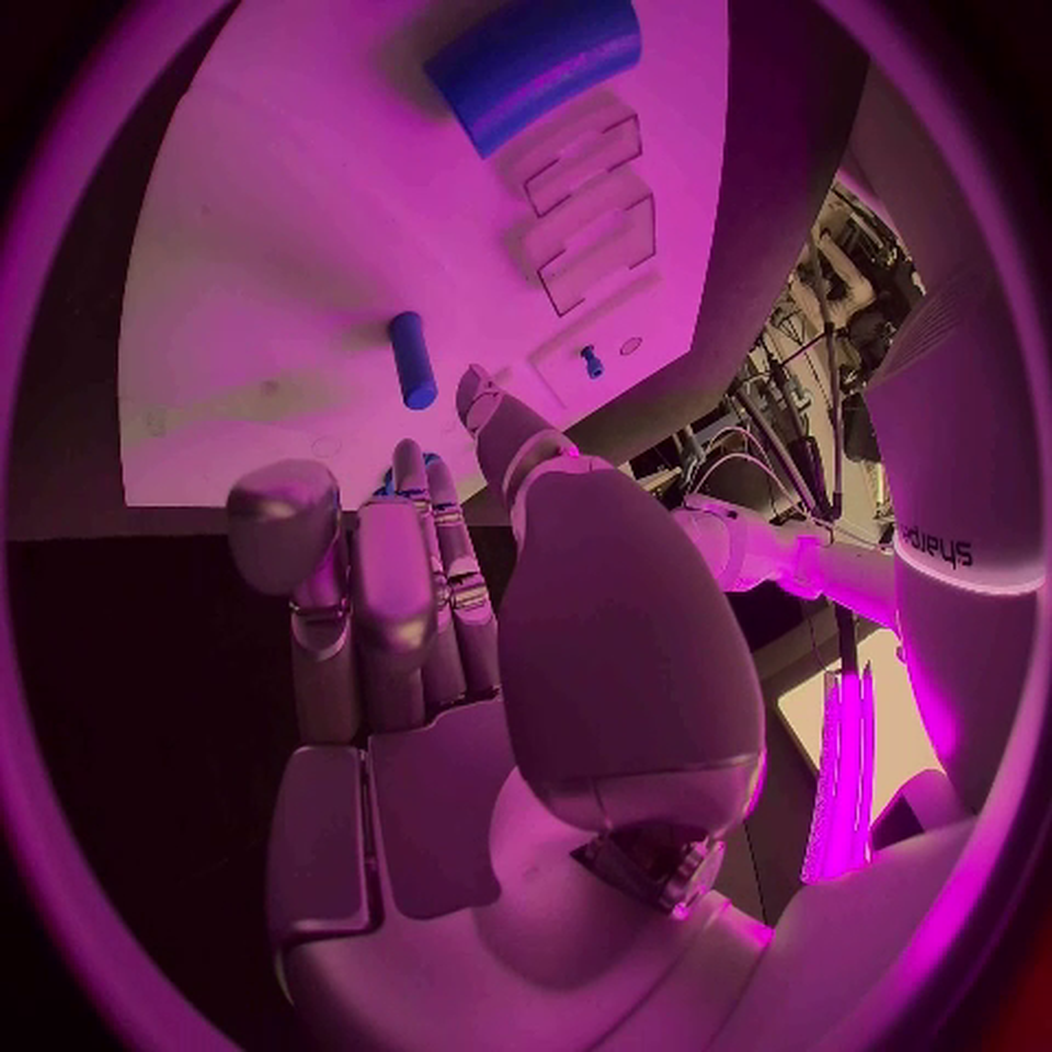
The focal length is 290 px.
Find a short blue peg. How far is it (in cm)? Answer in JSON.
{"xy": [413, 358], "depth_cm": 11.7}
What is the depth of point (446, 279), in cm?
12.4
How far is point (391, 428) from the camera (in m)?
0.204
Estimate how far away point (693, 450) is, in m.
1.277
